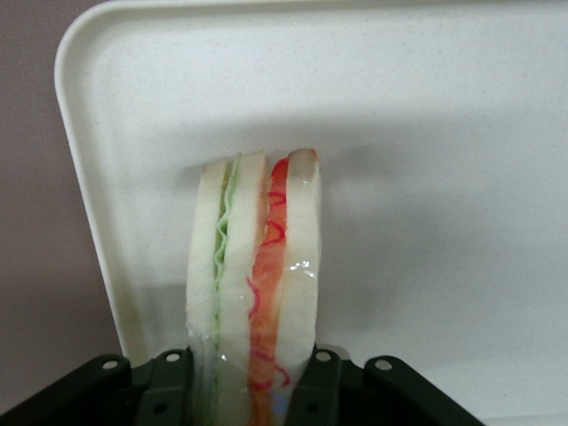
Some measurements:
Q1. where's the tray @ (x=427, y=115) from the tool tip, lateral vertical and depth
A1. For the tool tip to get to the tray @ (x=427, y=115), move it 80 mm right, 100 mm up and 17 mm forward.

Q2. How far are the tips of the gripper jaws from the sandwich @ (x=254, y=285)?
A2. From the fingertips, the distance to the sandwich @ (x=254, y=285) comes to 60 mm.

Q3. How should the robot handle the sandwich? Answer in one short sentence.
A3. Grip it gently by its sides so the soft bread isn't crushed.

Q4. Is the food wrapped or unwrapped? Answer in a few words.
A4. Wrapped in clear plastic

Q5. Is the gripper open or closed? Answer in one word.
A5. Open

